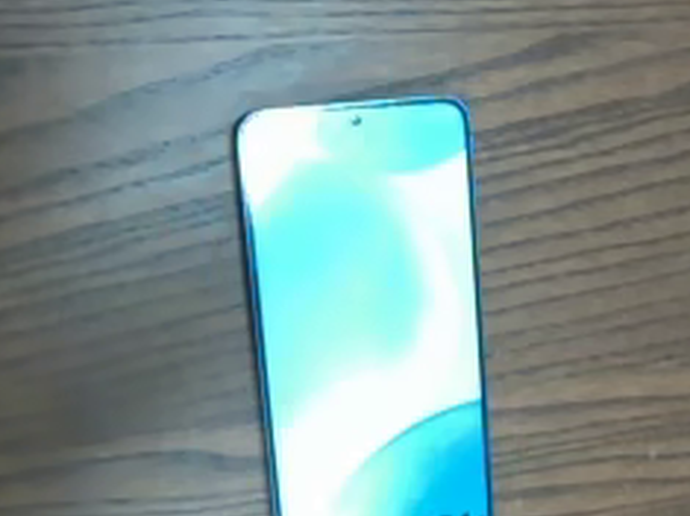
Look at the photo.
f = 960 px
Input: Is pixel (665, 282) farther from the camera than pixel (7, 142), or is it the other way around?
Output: pixel (665, 282)
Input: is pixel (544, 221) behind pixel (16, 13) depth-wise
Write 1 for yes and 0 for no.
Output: 1
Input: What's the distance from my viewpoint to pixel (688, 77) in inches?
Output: 13.3 inches
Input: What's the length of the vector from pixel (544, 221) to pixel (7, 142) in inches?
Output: 6.9 inches
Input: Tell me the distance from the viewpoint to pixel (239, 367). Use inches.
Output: 12.1 inches
